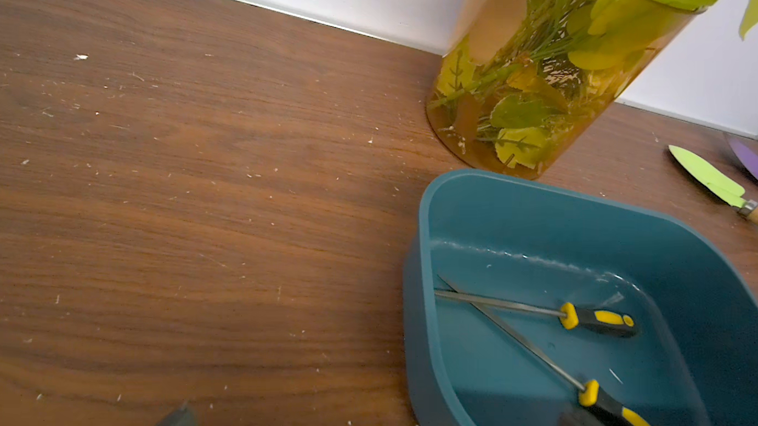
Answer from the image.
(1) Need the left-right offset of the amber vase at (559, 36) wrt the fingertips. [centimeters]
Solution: right 14 cm
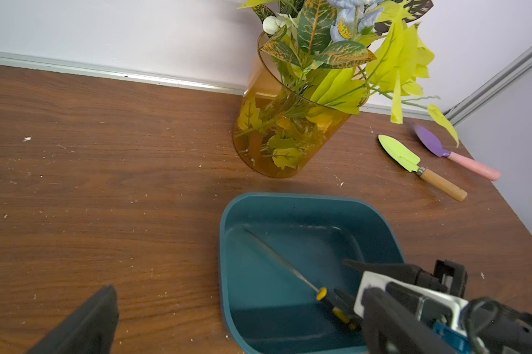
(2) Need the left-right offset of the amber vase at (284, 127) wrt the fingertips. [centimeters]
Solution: right 7 cm
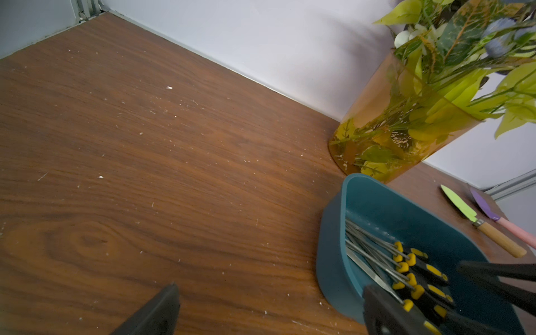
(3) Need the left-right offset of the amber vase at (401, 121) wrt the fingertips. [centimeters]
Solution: right 20 cm
